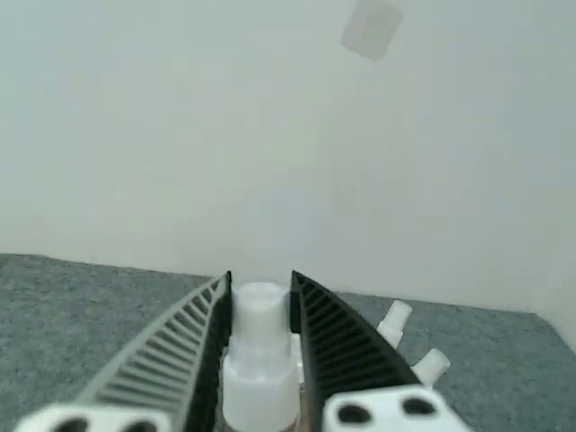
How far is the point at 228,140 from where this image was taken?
48.2cm

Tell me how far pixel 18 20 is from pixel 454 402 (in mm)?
613

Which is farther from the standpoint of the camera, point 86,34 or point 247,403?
point 86,34

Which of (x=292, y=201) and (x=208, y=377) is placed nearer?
(x=208, y=377)

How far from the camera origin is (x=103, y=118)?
44.9cm

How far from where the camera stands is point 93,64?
0.420 metres

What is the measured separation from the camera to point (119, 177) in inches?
19.24

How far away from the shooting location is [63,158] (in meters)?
0.468

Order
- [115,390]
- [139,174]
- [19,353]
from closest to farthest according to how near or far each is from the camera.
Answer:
[115,390]
[19,353]
[139,174]

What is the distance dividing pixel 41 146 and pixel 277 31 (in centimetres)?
29.1

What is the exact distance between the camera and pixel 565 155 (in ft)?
1.838

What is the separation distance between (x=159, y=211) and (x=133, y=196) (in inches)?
1.41

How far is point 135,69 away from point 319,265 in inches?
13.79

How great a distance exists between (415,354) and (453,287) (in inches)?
7.57

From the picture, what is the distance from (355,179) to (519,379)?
0.353 metres

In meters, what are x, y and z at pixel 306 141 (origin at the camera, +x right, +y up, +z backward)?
(0.023, 0.095, -0.495)

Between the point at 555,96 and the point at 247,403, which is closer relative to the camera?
the point at 247,403

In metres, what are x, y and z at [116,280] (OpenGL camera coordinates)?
(-0.192, -0.068, -0.457)

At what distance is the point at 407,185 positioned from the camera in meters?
0.550

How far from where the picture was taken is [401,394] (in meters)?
0.075

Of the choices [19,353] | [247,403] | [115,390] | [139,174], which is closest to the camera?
[115,390]

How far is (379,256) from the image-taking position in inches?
24.09

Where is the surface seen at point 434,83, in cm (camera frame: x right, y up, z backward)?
(17.3, 16.1, -48.0)
